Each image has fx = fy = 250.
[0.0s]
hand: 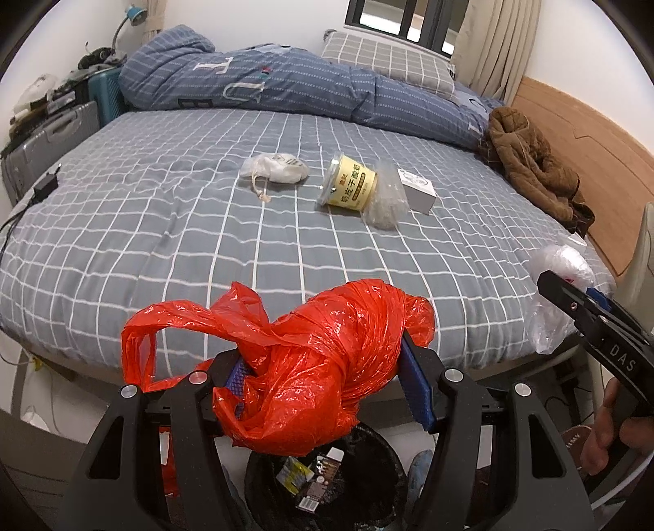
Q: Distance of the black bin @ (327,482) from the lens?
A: 16.5 inches
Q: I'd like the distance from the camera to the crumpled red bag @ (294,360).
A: 3.2 inches
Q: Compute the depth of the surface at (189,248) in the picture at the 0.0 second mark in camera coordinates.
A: 10.0 inches
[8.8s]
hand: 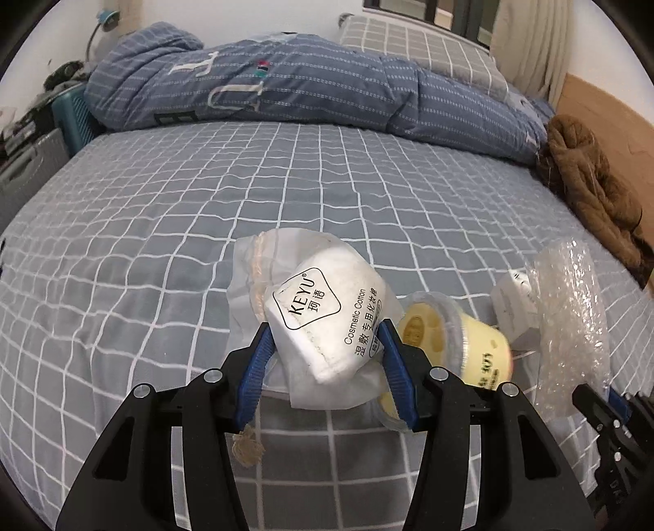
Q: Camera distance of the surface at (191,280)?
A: 8.0 inches
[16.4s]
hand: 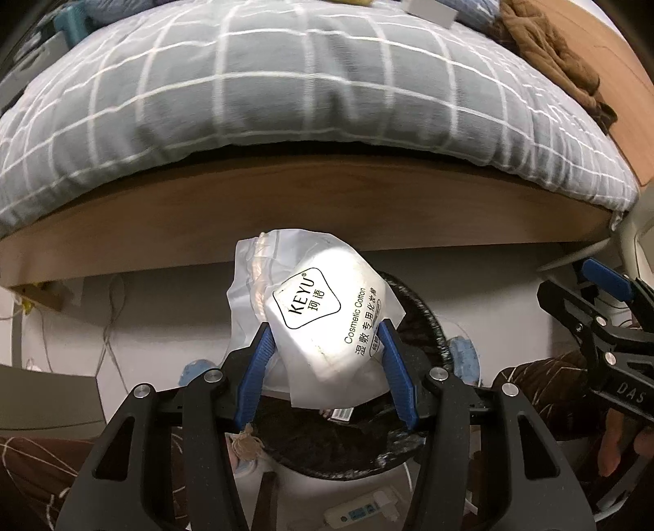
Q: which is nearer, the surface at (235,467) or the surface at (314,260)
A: The surface at (314,260)
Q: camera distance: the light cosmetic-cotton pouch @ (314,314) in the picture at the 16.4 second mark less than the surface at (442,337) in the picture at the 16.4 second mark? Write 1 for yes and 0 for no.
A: 1
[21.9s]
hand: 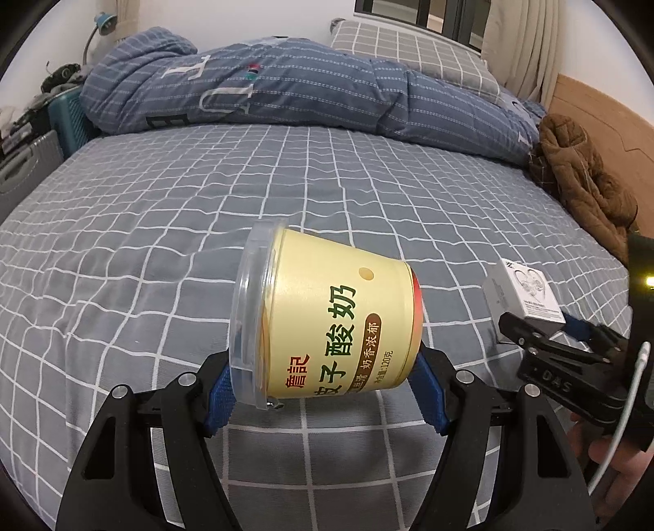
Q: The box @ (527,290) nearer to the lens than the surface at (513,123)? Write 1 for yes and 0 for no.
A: 1
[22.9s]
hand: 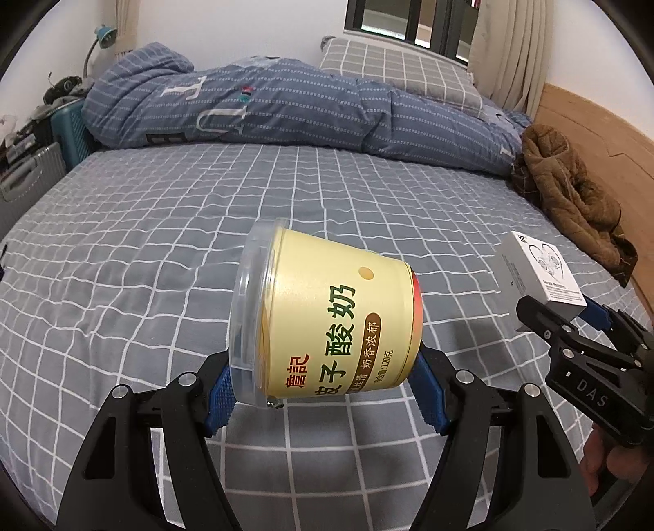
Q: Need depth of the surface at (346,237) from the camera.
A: 13.1 inches
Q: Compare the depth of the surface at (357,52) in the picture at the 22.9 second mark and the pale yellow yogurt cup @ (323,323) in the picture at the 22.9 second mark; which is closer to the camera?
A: The pale yellow yogurt cup @ (323,323) in the picture at the 22.9 second mark
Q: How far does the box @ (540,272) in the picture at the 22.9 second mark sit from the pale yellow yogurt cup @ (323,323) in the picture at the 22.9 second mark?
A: 6.3 inches
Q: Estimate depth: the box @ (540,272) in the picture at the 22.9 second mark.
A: 5.1 inches
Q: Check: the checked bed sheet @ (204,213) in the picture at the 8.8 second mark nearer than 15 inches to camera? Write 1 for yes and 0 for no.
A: 1
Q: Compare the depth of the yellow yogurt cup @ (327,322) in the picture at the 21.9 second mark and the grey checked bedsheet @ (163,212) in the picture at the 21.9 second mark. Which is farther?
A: The grey checked bedsheet
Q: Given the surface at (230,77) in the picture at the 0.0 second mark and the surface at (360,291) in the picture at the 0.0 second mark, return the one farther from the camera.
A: The surface at (230,77) in the picture at the 0.0 second mark
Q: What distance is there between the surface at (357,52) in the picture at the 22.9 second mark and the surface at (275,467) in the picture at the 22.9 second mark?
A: 43.5 inches
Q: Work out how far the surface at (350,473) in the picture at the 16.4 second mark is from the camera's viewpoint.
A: 9.0 inches
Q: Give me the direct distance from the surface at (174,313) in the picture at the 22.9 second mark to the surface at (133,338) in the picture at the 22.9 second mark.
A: 2.0 inches
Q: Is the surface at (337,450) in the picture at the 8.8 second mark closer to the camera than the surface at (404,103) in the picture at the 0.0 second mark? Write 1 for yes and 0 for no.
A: 1
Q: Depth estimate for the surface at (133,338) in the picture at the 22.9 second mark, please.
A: 6.9 inches
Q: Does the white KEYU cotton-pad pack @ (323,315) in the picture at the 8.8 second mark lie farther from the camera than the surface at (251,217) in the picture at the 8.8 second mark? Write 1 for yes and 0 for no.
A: 0
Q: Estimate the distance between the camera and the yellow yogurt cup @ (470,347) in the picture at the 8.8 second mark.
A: 4.3 inches
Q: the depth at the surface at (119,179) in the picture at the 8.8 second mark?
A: 13.2 inches
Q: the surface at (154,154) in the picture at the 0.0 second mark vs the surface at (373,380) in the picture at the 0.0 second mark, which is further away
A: The surface at (154,154) in the picture at the 0.0 second mark
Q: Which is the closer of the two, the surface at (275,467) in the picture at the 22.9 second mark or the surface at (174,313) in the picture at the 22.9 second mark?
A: The surface at (275,467) in the picture at the 22.9 second mark
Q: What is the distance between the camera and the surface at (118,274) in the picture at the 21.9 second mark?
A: 6.9 inches
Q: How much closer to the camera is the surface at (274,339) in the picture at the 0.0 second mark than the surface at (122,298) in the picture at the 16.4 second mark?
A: 16.4 inches
